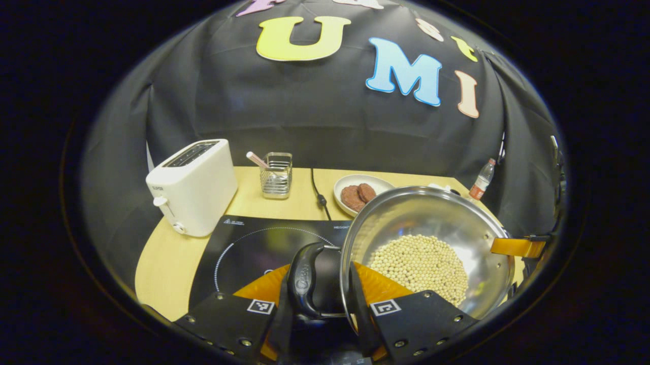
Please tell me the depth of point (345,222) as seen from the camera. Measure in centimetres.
32.1 cm.
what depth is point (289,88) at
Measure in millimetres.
459 mm.
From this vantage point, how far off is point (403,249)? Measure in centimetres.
19.2 cm.
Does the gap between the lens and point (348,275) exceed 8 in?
No.
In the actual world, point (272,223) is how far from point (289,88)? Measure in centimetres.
49.3 cm.
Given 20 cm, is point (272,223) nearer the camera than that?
No.
